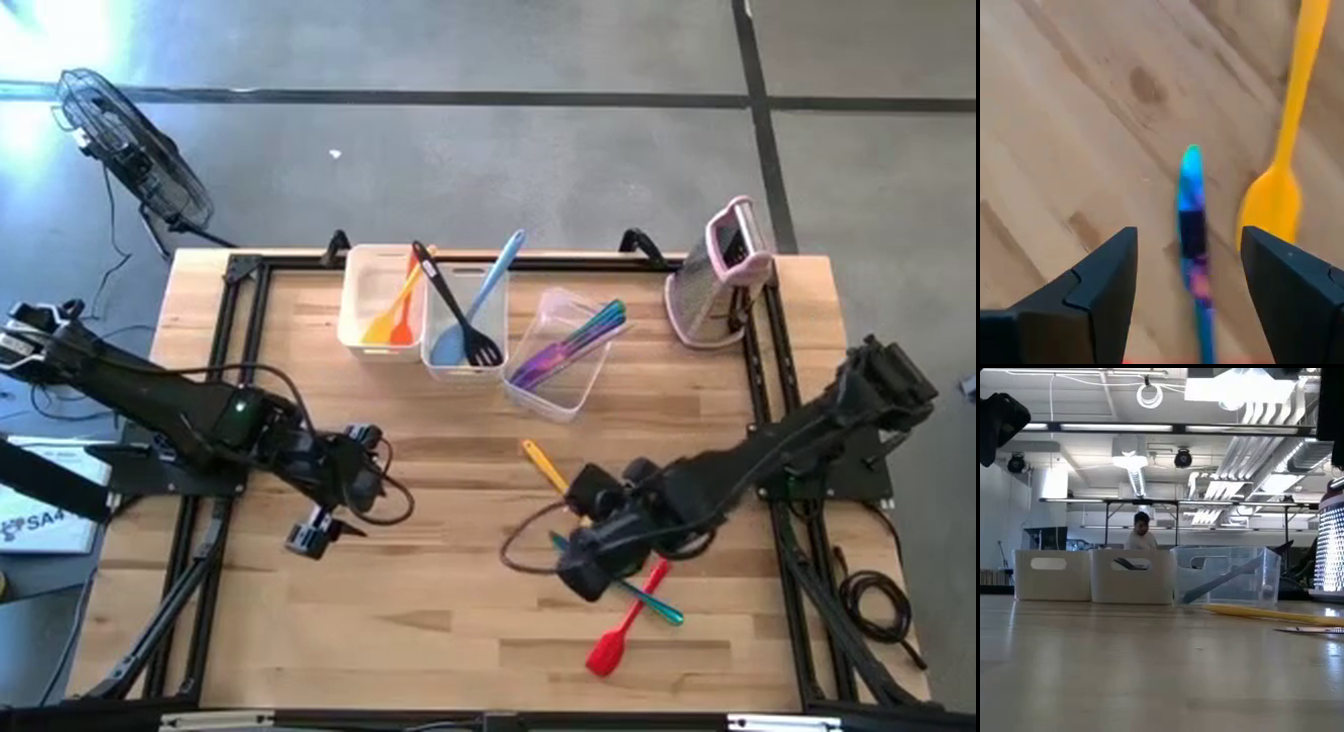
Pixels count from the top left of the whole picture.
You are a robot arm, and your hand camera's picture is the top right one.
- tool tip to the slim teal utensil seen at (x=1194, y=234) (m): 0.135
